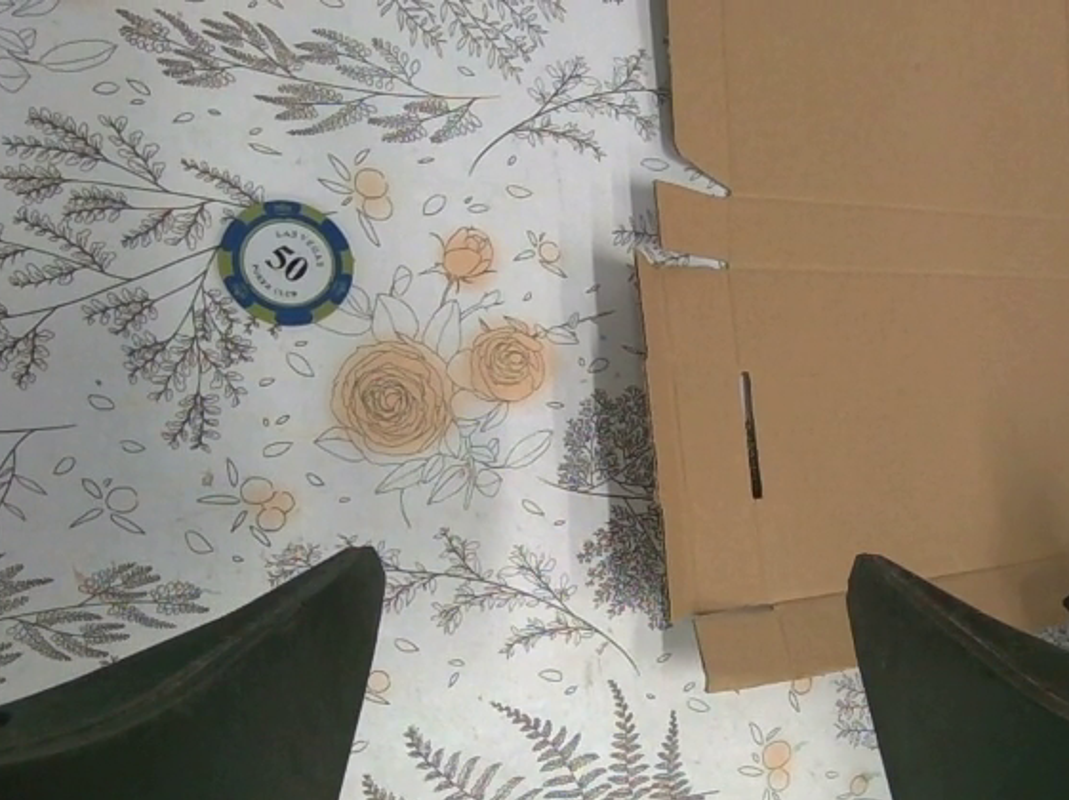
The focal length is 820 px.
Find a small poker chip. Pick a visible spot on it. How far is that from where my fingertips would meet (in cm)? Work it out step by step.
Where the fingertips would meet: pixel (619, 569), depth: about 14.9 cm
Small poker chip: pixel (281, 252), depth: about 25.7 cm
Ahead = object depth - fingertip depth = 25.7 - 14.9 = 10.8 cm
Right of the fingertips: about -10.8 cm
Down from the fingertips: about -8.6 cm
Distance = sqrt(ahead^2 + right^2 + down^2) = sqrt(10.8^2 + (-10.8)^2 + (-8.6)^2) = 17.5 cm
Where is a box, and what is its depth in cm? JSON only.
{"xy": [938, 404], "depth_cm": 35.4}
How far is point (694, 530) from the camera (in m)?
0.30
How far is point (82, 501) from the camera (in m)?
0.24
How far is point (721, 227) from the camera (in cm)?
31.8
